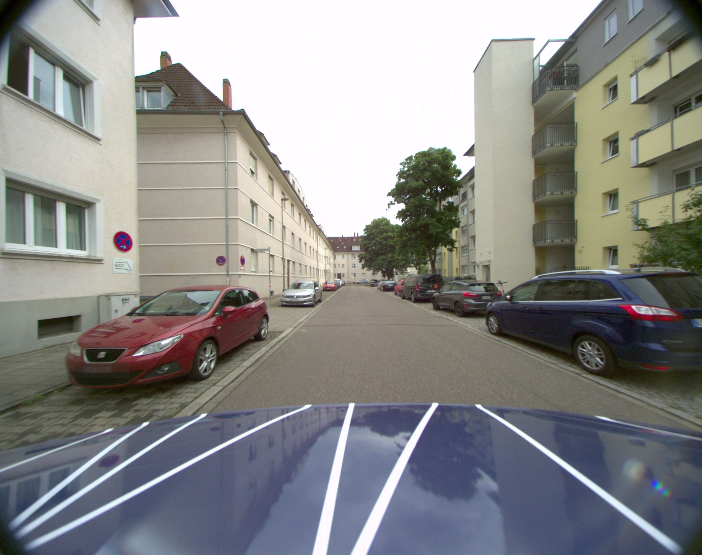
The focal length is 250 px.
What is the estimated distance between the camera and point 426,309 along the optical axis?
13.9 meters

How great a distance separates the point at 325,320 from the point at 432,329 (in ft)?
13.1

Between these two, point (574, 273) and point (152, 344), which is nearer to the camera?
point (152, 344)

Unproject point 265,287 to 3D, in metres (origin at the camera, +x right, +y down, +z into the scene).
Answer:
(-6.11, 0.50, 17.43)

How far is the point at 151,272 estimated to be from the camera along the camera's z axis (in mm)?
13185

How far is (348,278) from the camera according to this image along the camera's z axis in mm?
78460

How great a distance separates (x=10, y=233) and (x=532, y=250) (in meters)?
20.9

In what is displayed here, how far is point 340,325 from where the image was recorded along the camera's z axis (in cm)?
876

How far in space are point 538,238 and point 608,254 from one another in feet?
15.2

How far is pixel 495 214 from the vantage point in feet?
50.3

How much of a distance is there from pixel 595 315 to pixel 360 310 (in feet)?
31.3

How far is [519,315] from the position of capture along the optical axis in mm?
5622

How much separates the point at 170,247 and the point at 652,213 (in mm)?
22114

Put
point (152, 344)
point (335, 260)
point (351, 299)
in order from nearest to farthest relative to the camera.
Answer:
point (152, 344)
point (351, 299)
point (335, 260)

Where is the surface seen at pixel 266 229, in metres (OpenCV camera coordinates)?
(-6.16, -3.61, 17.57)

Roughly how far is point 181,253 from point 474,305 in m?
14.5

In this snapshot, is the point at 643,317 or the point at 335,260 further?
the point at 335,260

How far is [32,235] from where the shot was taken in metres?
5.36

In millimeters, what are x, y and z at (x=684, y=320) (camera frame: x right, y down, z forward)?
(4425, 536, 3288)

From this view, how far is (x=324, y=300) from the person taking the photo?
19.4 meters

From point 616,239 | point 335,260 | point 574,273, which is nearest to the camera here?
point 616,239

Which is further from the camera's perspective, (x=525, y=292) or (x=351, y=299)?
(x=351, y=299)

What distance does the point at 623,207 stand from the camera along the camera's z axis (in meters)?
11.7
